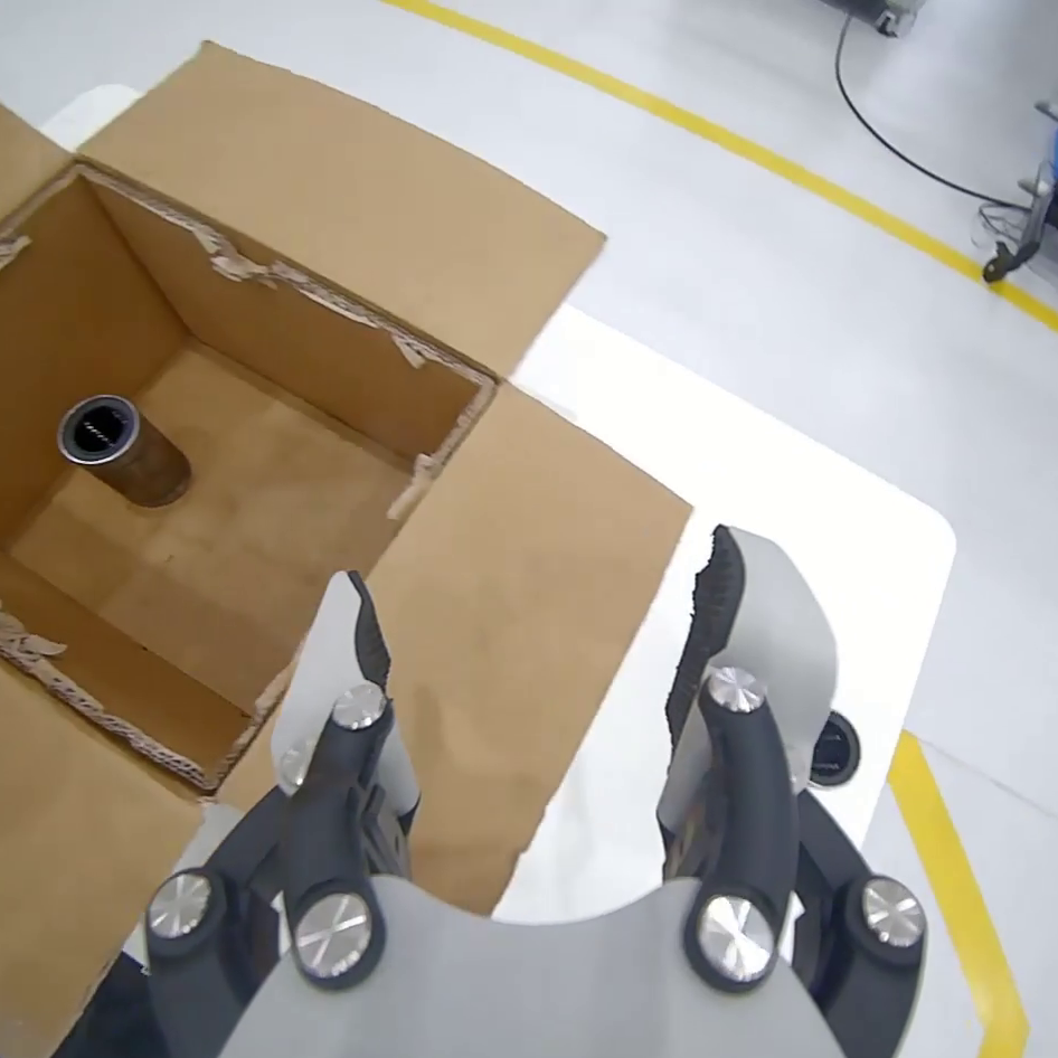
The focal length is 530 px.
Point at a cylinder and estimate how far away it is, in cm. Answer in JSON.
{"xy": [107, 436], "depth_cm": 35.2}
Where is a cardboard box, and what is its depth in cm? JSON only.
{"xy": [315, 293], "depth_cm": 28.6}
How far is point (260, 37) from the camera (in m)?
1.49
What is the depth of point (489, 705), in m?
0.23
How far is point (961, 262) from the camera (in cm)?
151.0
